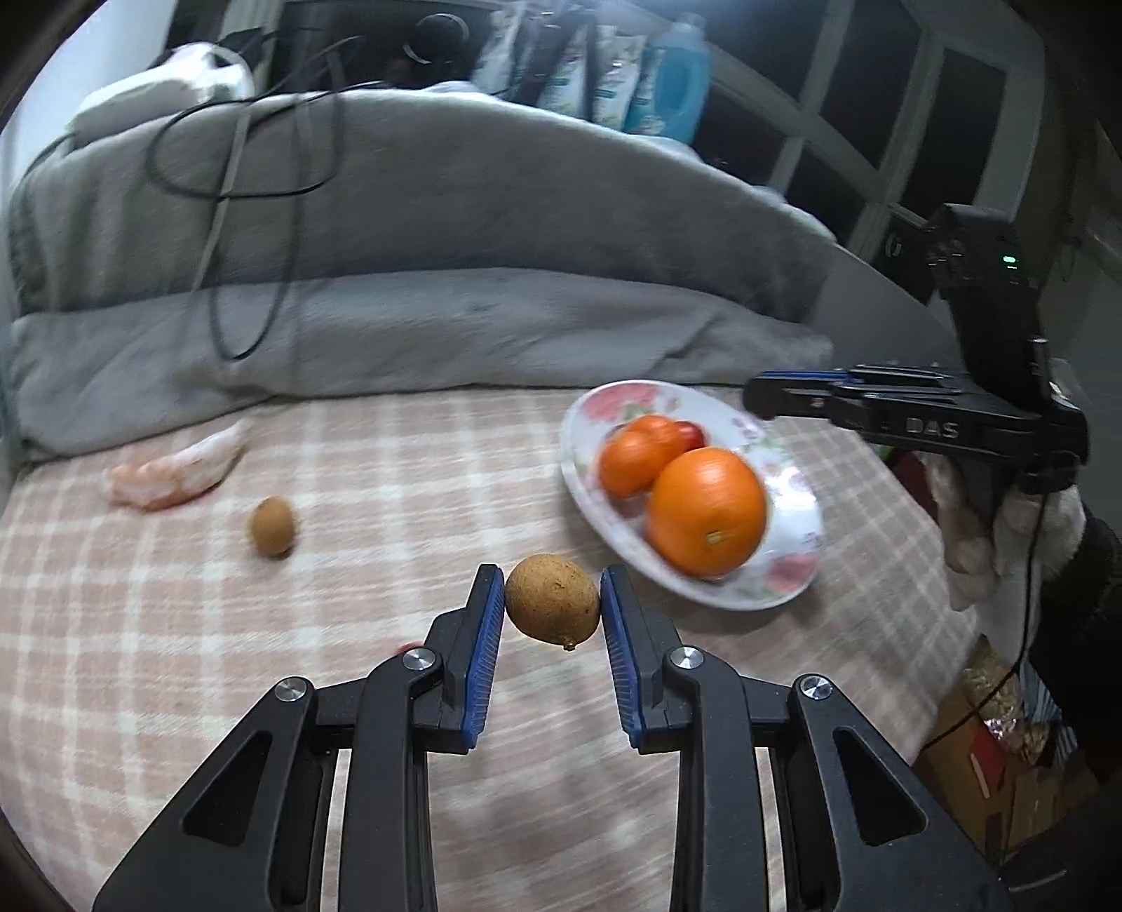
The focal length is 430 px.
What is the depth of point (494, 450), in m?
0.27
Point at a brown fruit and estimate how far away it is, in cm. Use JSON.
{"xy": [552, 605], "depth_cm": 11.7}
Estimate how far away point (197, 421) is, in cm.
21.0
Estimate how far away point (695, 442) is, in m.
0.27
